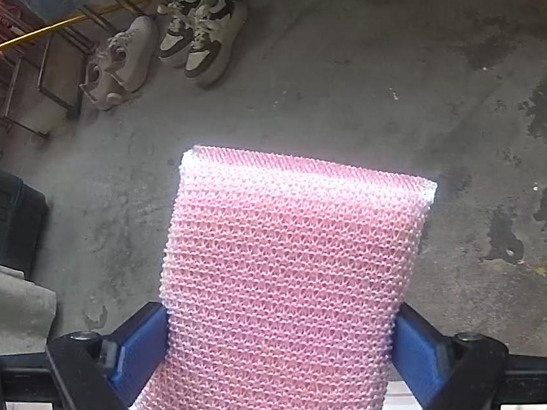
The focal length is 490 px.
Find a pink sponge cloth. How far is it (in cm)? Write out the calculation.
Pixel: (287, 264)
Opposite edges: (161, 285), (392, 328)
Size in pixels = √((392 − 161)² + (328 − 285)²) = 235 px
Physical size ≈ 6.7 cm
Depth = focal length × physical size / size in pixels = 490 × 6.7 / 235 = 14.0 cm
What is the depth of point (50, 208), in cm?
150.7
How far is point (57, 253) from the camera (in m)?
1.402
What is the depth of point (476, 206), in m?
0.776
